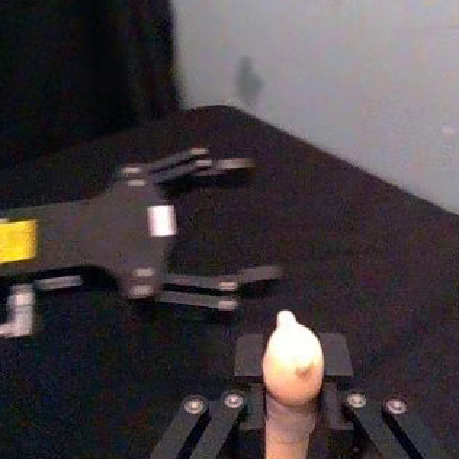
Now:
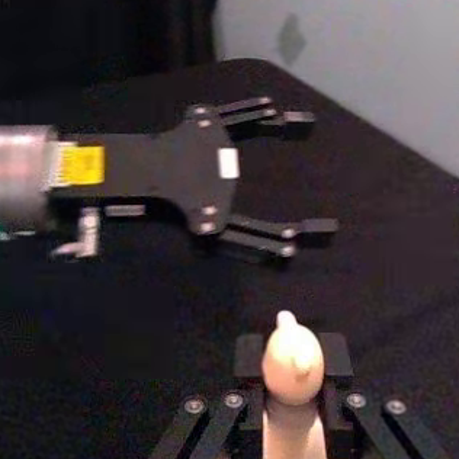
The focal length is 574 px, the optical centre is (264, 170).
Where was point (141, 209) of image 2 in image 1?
[76, 279]
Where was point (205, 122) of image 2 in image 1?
[137, 182]
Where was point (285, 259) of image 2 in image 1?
[228, 313]
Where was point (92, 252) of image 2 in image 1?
[23, 331]
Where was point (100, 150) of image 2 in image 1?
[31, 223]
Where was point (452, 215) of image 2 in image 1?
[420, 238]
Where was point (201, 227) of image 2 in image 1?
[136, 291]
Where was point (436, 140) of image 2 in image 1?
[398, 163]
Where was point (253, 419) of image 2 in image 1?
on the gripper
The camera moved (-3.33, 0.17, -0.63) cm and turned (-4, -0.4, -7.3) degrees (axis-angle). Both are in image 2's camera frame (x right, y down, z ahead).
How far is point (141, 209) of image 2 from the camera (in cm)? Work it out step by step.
Match in image 1: (76, 279)
Lens distortion: small
Corrected for the turn = (76, 279) rotated by (4, 0.4, 7.3) degrees = (72, 214)
Shift in x = 72 - 141 = -69 px
Pixels from centre = 72 - 264 = -192 px
Depth = (focal length * move right - pixels from centre * move ahead) / shift = (574 * (-3.33) - (-192) * (-0.63)) / (-69) = (-1911.42 - 120.96) / (-69) = -2032.38 / (-69) = 29.5 cm
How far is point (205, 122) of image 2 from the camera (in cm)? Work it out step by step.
Match in image 1: (137, 182)
Lens distortion: small
Corrected for the turn = (137, 182) rotated by (4, 0.4, 7.3) degrees = (143, 126)
Shift in x = 143 - 205 = -62 px
Pixels from centre = 143 - 264 = -121 px
Depth = (focal length * move right - pixels from centre * move ahead) / shift = (574 * (-3.33) - (-121) * (-0.63)) / (-62) = (-1911.42 - 76.23) / (-62) = -1987.65 / (-62) = 32.1 cm
